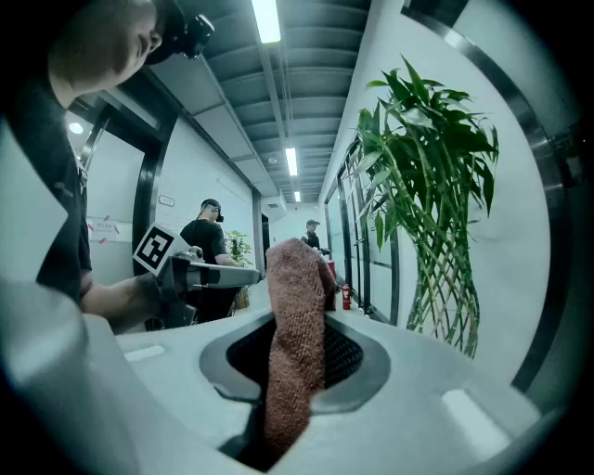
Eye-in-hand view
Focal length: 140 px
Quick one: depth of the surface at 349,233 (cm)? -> It's roughly 266.4 centimetres from the lens.
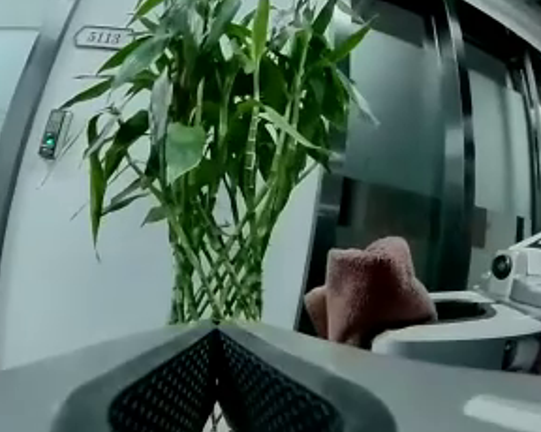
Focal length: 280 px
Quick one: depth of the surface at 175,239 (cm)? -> It's roughly 53.4 centimetres from the lens.
